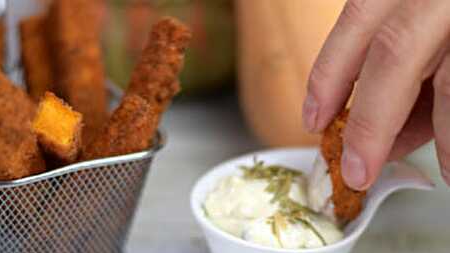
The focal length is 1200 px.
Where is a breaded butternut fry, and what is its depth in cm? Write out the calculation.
Location: (333, 160)
Endpoints: (336, 116), (348, 220)
Apparent size = sqrt((348 - 336)**2 + (220 - 116)**2) = 105 px
True size ~ 4.0 cm
Depth = focal length * true size / apparent size = 1200 * 4.0 / 105 = 45.7 cm
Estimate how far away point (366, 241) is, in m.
0.52
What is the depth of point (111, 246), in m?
0.49
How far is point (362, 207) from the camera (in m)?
0.47
